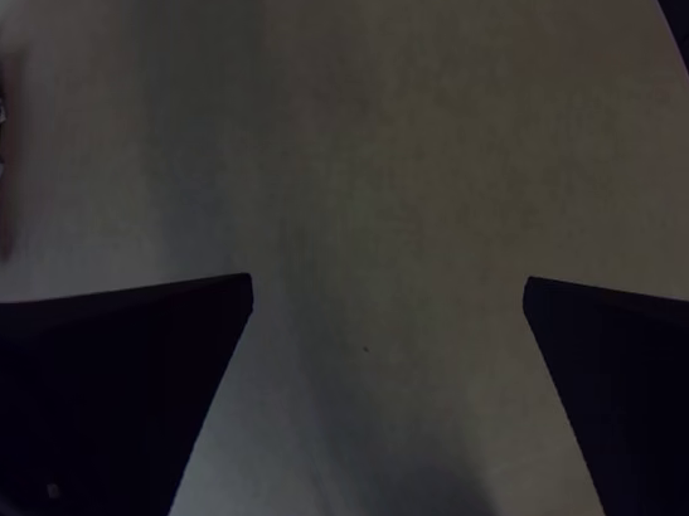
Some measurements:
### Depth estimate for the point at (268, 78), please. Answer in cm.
26.1 cm

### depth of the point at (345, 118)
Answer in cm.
25.8 cm

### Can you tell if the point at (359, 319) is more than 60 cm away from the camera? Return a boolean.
False

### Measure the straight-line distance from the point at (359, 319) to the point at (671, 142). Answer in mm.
252 mm

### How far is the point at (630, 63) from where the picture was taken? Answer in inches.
9.3 in

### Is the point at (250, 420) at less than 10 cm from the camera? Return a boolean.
False

